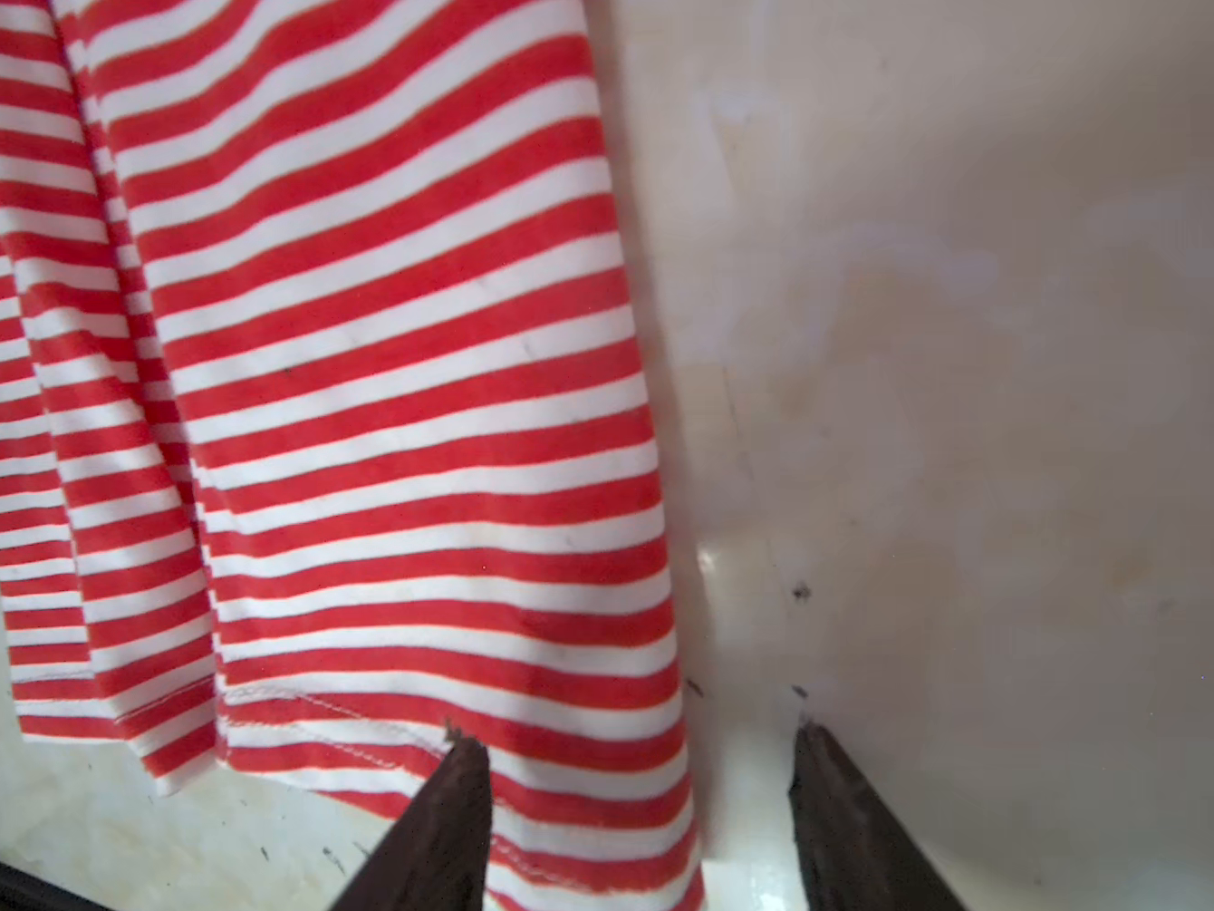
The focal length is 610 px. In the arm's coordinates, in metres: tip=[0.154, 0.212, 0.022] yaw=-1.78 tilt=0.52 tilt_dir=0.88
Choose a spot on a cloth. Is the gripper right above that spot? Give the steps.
Cloth: pixel (226, 132)
Spot straight below the gripper: (645, 753)
Error right in the image: about -0.081 m
Error up in the image: about 0.093 m
Image right, in the arm's axes = (cos(yaw), sin(yaw)) = (cos(-1.78), sin(-1.78)) = (-0.208, -0.978)
Image up, in the arm's axes = (-sin(yaw), cos(yaw)) = (0.978, -0.208)
Move = error right * image right + error up * image up = -0.081 * (-0.208, -0.978) + 0.093 * (0.978, -0.208) = (0.108, 0.060) m
Target = tip + move = (0.154, 0.212) + (0.108, 0.060) = (0.262, 0.272) m
Length of the move = sqrt(0.108^2 + 0.060^2) = 0.124 m
Lined up (within 0.02 m)? 0.124 >= 0.02, so no
